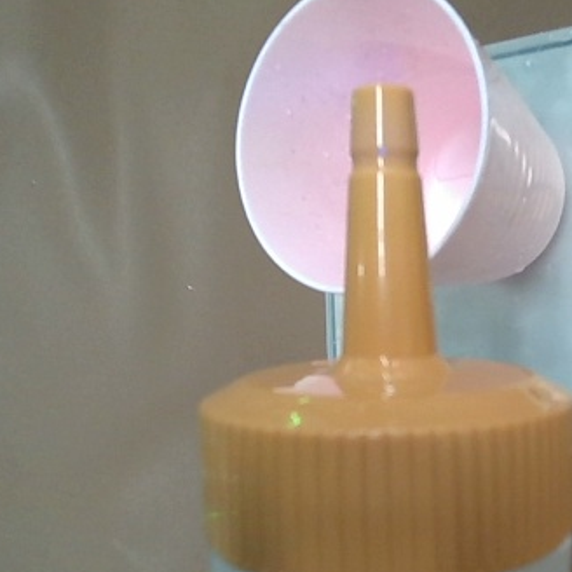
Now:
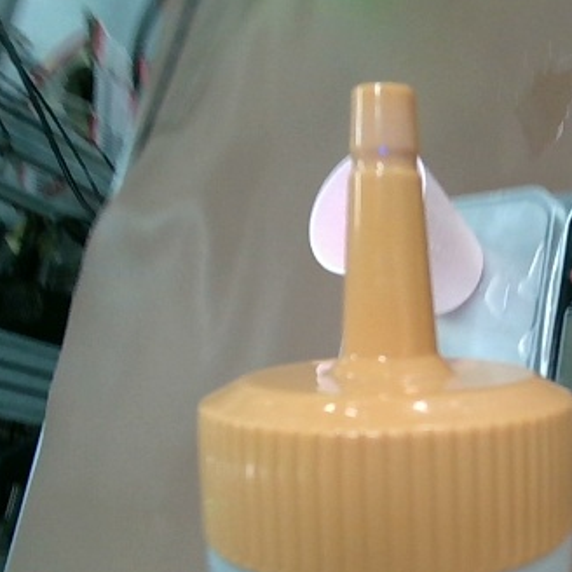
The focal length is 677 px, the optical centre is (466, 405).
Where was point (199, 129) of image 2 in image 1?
out of view
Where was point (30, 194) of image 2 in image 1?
out of view
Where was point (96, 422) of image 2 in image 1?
out of view
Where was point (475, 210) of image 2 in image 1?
[525, 59]
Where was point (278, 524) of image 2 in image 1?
moved
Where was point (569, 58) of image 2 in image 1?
out of view
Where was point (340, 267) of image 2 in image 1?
[326, 277]
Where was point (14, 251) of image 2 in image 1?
out of view
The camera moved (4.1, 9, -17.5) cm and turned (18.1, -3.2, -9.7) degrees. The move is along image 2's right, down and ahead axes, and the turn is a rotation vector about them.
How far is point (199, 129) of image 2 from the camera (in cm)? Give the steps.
Same point in image 1: out of view, so can't triangulate
Depth by eye: about 67.5 cm
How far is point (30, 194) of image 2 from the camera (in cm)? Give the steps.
Same point in image 1: out of view, so can't triangulate
Depth by eye: about 130.0 cm
